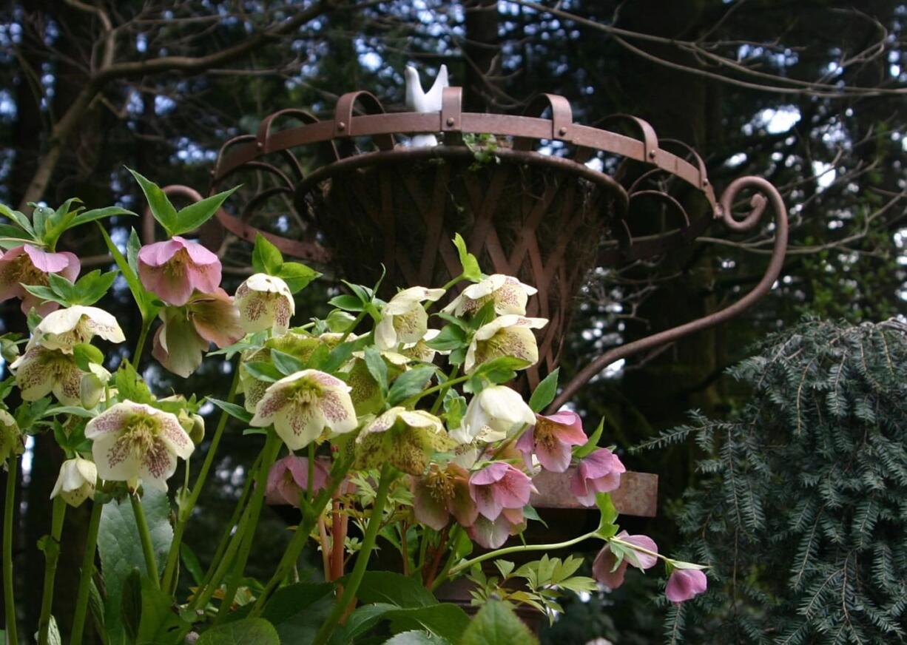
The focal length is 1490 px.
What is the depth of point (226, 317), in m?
1.005
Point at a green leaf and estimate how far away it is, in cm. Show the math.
Location: (200, 212)
Opposite edges: (171, 232), (237, 186)
Span in the image = sqrt((237 - 171)**2 + (232 - 186)**2) = 80 px
Actual span ~ 5.2 cm
Depth = focal length * actual span / span in the image = 1490 * 5.2 / 80 = 96.8 cm
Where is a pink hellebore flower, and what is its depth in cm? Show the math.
Location: (195, 331)
Opposite edges: (157, 359), (232, 303)
Span in the image = sqrt((232 - 157)**2 + (359 - 303)**2) = 94 px
Actual span ~ 6.3 cm
Depth = focal length * actual span / span in the image = 1490 * 6.3 / 94 = 99.9 cm
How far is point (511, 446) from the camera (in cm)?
104.1
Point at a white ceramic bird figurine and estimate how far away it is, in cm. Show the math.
Location: (425, 100)
Opposite edges: (414, 68), (422, 147)
Span in the image = sqrt((422 - 414)**2 + (147 - 68)**2) = 79 px
Actual span ~ 7.6 cm
Depth = focal length * actual span / span in the image = 1490 * 7.6 / 79 = 143.3 cm
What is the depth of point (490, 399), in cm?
91.1
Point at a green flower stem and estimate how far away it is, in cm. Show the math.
Location: (196, 490)
Opposite edges: (163, 586), (237, 365)
Span in the image = sqrt((237 - 163)**2 + (586 - 365)**2) = 233 px
Actual span ~ 16.1 cm
Depth = focal length * actual span / span in the image = 1490 * 16.1 / 233 = 103.0 cm
